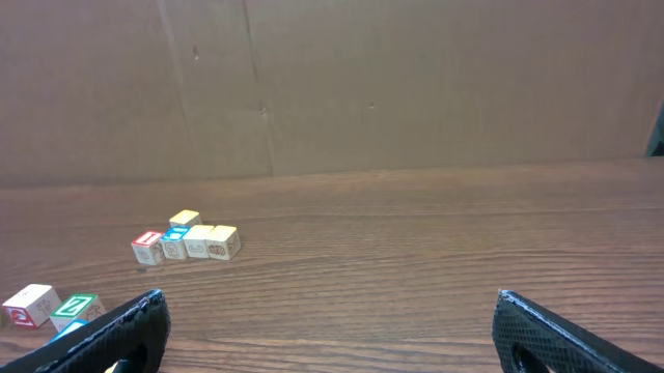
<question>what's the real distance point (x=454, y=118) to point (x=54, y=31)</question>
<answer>705 millimeters</answer>
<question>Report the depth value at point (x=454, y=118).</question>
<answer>573 millimeters</answer>
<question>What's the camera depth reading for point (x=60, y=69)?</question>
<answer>604 millimeters</answer>
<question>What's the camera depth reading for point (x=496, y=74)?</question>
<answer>536 millimeters</answer>
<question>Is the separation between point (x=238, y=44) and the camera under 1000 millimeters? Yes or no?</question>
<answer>Yes</answer>
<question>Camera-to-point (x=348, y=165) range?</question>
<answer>630 millimeters</answer>
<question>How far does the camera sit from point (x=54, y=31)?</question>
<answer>575 millimeters</answer>
